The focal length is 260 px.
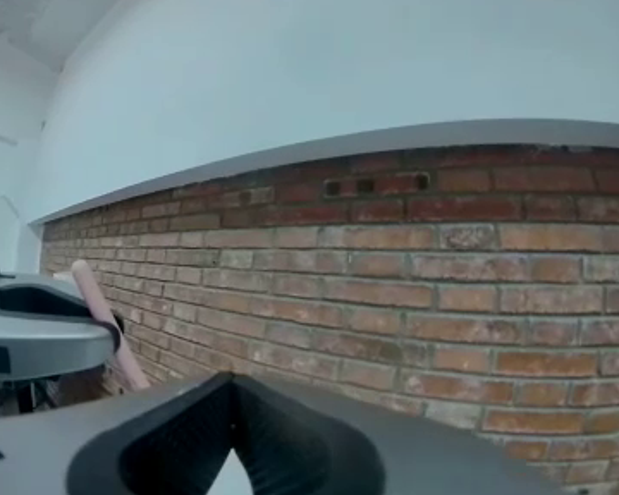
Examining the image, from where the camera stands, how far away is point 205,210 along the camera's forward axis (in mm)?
726

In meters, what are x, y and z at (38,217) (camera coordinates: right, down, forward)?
(-1.708, -0.205, 1.099)

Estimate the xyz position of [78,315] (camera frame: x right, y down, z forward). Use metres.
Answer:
(-0.153, 0.047, 0.128)

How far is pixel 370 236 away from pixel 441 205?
154 mm

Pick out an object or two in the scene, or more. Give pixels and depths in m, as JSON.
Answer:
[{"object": "brush handle", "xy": [98, 313], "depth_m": 0.124}]

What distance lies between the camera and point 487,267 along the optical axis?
1.529 ft

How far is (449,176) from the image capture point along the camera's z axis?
508 millimetres

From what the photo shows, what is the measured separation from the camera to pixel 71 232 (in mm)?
1115

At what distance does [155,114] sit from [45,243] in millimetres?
1674

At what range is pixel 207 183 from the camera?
737mm

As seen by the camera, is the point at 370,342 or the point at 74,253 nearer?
the point at 370,342

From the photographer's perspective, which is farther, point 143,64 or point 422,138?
point 143,64

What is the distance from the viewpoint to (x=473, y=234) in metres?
0.481

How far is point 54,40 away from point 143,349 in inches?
103.57

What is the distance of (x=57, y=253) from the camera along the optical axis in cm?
118.8

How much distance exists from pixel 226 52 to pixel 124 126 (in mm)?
483

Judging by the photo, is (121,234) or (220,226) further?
(121,234)

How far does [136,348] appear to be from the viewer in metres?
0.776
